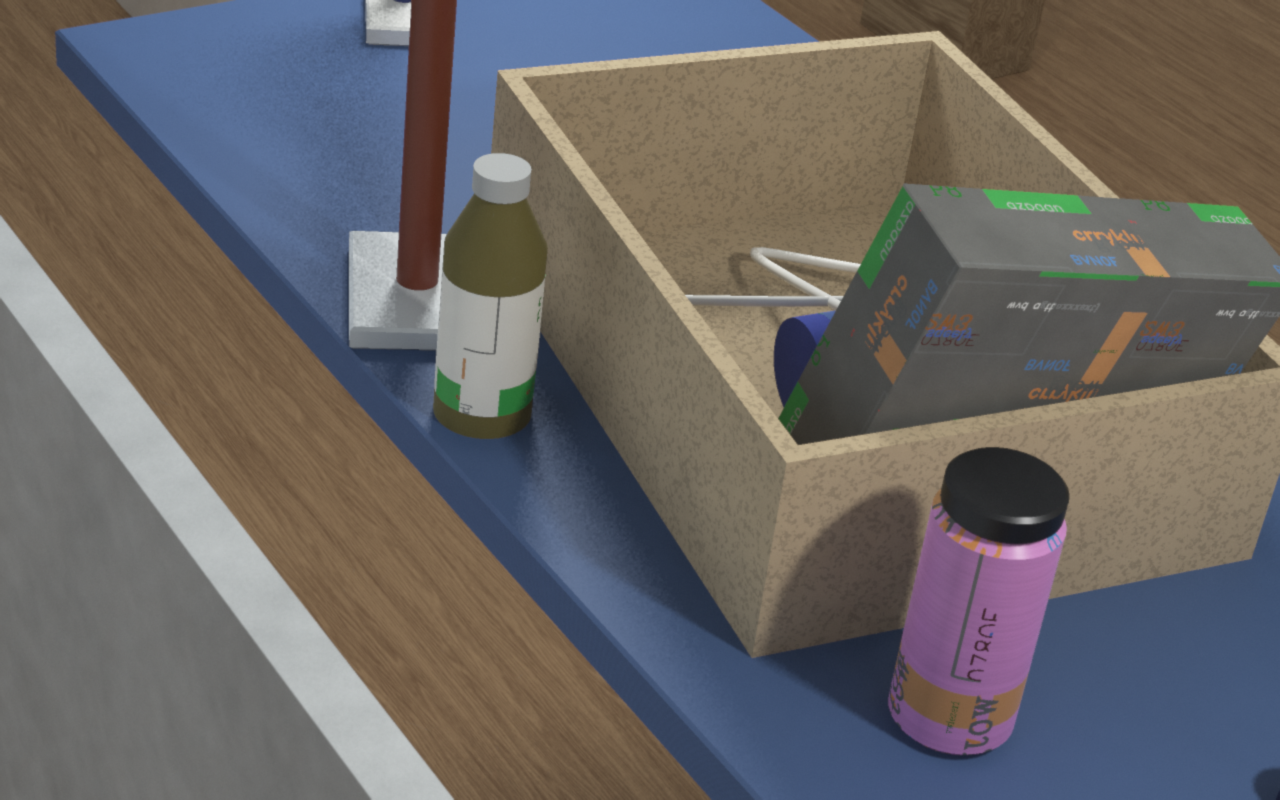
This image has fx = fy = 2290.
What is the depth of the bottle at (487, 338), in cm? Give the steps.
True size ~ 16.1 cm
Edges: (478, 438), (504, 154)
Apparent size = sqrt((504 - 478)**2 + (438 - 154)**2) = 285 px
Distance = focal length * true size / apparent size = 2290 * 16.1 / 285 = 129.4 cm
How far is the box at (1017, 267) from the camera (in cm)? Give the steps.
True size ~ 10.9 cm
Edges: (1005, 191), (1039, 405)
Apparent size = sqrt((1039 - 1005)**2 + (405 - 191)**2) = 217 px
Distance = focal length * true size / apparent size = 2290 * 10.9 / 217 = 115.0 cm
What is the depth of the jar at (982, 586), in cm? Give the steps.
True size ~ 14.9 cm
Edges: (945, 752), (1014, 450)
Apparent size = sqrt((1014 - 945)**2 + (752 - 450)**2) = 310 px
Distance = focal length * true size / apparent size = 2290 * 14.9 / 310 = 110.1 cm
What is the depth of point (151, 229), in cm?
314.4
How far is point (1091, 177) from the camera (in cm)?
132.1
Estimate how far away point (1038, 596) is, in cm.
103.1
